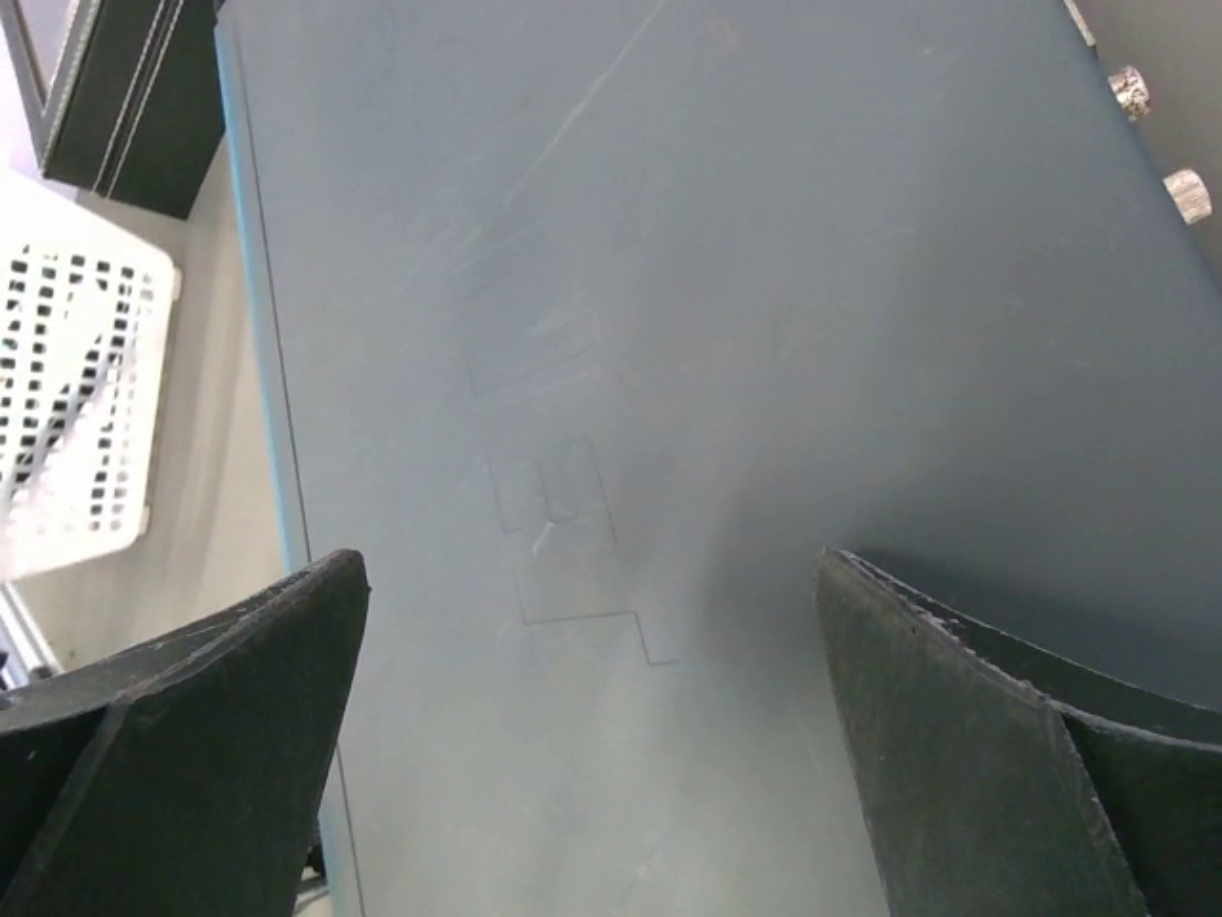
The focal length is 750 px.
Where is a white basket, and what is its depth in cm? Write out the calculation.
Location: (86, 291)
Edge pixels: (87, 213), (87, 558)
Size in the image = 558 - 213 = 345 px
Actual size ≈ 20.5 cm
Depth = focal length × actual size / size in the image = 750 × 20.5 / 345 = 44.6 cm
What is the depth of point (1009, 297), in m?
0.14
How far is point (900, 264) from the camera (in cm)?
14.7
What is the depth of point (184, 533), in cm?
44.8
